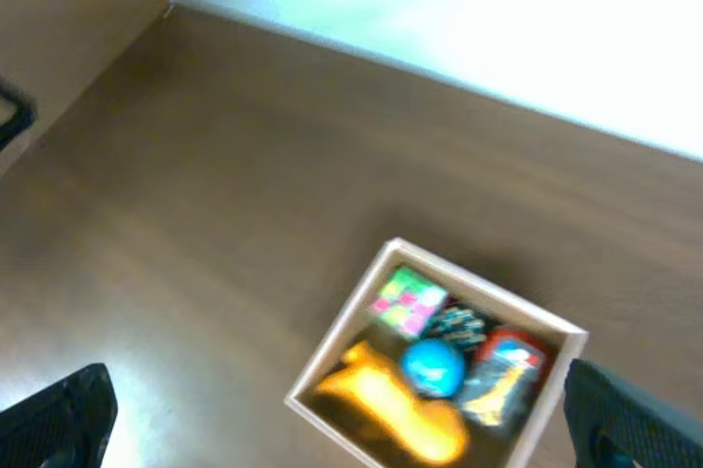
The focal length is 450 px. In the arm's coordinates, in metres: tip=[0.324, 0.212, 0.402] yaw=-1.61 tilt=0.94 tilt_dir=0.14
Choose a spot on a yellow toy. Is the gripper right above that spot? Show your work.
Yellow toy: at (394, 397)
Spot straight below the gripper: (418, 447)
Offset right in the image ≈ -0.018 m
Offset up in the image ≈ 0.041 m
Image right, in the arm's axes = (cos(yaw), sin(yaw)) = (cos(-1.61), sin(-1.61)) = (-0.039, -0.999)
Image up, in the arm's axes = (-sin(yaw), cos(yaw)) = (0.999, -0.039)
Move = offset right × image right + offset up × image up = -0.018 × (-0.039, -0.999) + 0.041 × (0.999, -0.039) = (0.042, 0.016) m
Target = tip + move = (0.324, 0.212) + (0.042, 0.016) = (0.366, 0.228) m
Length of the move = √(0.042² + 0.016²) = 0.045 m
Lined up (within 0.02 m)? 0.045 ≥ 0.02, so no
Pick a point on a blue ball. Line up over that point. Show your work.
Blue ball: at (431, 368)
Spot straight below the gripper: (418, 447)
Offset right in the image ≈ 0.018 m
Offset up in the image ≈ 0.069 m
Image right, in the arm's axes = (cos(yaw), sin(yaw)) = (cos(-1.61), sin(-1.61)) = (-0.039, -0.999)
Image up, in the arm's axes = (-sin(yaw), cos(yaw)) = (0.999, -0.039)
Move = offset right × image right + offset up × image up = 0.018 × (-0.039, -0.999) + 0.069 × (0.999, -0.039) = (0.068, -0.021) m
Target = tip + move = (0.324, 0.212) + (0.068, -0.021) = (0.392, 0.191) m
Length of the move = √(0.068² + (-0.021)²) = 0.071 m
Lined up to begin with (within 0.02 m)? 0.071 ≥ 0.02, so no
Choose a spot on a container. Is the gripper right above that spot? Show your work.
Container: at (345, 320)
Spot straight below the gripper: (418, 447)
Offset right in the image ≈ -0.058 m
Offset up in the image ≈ 0.108 m
Image right, in the arm's axes = (cos(yaw), sin(yaw)) = (cos(-1.61), sin(-1.61)) = (-0.039, -0.999)
Image up, in the arm's axes = (-sin(yaw), cos(yaw)) = (0.999, -0.039)
Move = offset right × image right + offset up × image up = -0.058 × (-0.039, -0.999) + 0.108 × (0.999, -0.039) = (0.110, 0.054) m
Target = tip + move = (0.324, 0.212) + (0.110, 0.054) = (0.434, 0.266) m
Length of the move = √(0.110² + 0.054²) = 0.123 m
Lined up (within 0.02 m)? 0.123 ≥ 0.02, so no
